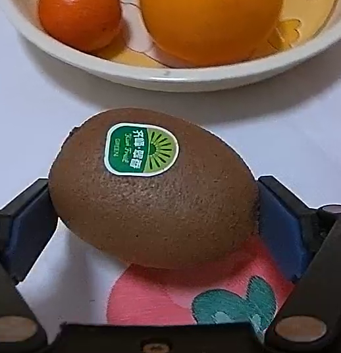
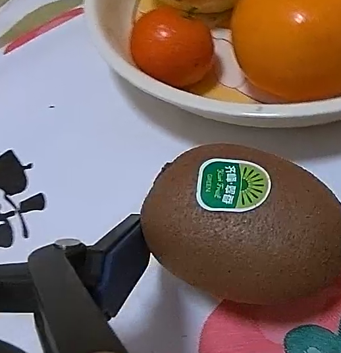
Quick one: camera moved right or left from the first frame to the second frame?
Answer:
Left
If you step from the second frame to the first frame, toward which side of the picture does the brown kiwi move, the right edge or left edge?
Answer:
Left edge
